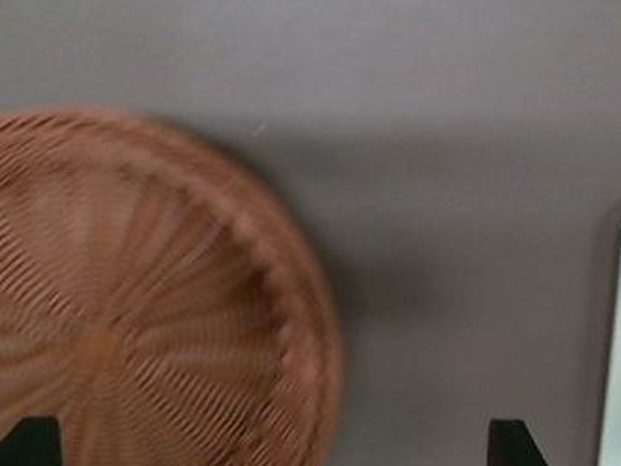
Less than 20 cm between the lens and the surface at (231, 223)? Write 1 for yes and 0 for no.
0
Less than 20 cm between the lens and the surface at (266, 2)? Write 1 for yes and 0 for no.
0
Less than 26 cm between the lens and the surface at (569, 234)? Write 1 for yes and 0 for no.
0
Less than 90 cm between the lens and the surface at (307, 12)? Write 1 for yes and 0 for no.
1
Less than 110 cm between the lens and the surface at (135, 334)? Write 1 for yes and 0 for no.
1
